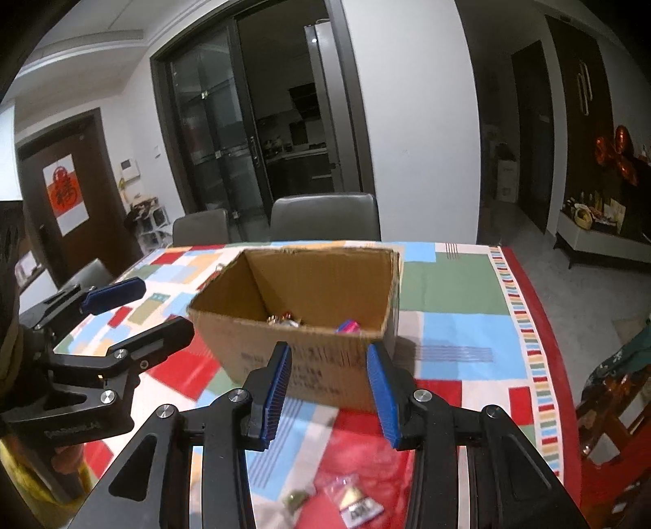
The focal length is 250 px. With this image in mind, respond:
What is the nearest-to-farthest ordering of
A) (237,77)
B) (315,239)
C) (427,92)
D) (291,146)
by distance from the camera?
(315,239)
(427,92)
(237,77)
(291,146)

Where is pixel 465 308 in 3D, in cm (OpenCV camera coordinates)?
(24.2, 5.0, 39.9)

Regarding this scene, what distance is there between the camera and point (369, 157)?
4.016 ft

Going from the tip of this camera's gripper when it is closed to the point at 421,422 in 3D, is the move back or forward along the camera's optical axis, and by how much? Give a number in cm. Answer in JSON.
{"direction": "back", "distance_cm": 5.9}

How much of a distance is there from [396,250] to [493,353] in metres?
0.36

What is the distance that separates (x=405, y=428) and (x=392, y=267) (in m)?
0.25

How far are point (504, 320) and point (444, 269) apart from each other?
0.19 m

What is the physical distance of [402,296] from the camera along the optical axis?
0.46 meters

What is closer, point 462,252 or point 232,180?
point 462,252

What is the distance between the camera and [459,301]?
41.6cm

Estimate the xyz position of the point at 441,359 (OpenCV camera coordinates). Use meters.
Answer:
(0.163, 0.115, 0.326)

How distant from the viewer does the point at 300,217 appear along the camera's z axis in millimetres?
785

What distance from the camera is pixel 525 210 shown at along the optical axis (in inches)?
92.57

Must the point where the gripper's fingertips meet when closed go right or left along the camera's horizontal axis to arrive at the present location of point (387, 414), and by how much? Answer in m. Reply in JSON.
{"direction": "right", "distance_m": 0.020}

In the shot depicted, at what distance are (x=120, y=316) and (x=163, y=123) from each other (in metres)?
1.72

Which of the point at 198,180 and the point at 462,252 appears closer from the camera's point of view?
the point at 462,252

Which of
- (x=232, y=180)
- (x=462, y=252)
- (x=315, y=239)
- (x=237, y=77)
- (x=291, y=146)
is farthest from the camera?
(x=291, y=146)

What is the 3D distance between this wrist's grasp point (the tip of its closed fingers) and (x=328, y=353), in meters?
0.09

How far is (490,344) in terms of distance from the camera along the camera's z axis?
12.69 inches

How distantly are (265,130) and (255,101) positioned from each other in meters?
0.54

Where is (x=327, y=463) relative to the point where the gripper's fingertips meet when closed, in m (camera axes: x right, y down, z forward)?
(-0.003, 0.175, 0.104)

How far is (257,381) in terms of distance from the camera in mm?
91

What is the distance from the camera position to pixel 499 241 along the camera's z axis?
55.65 inches

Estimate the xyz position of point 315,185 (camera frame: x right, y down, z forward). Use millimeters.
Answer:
(-205, -1373, 3466)

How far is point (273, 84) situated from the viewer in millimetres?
2793

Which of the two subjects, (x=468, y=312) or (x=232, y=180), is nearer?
(x=468, y=312)

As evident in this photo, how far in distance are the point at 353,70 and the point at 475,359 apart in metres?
1.35
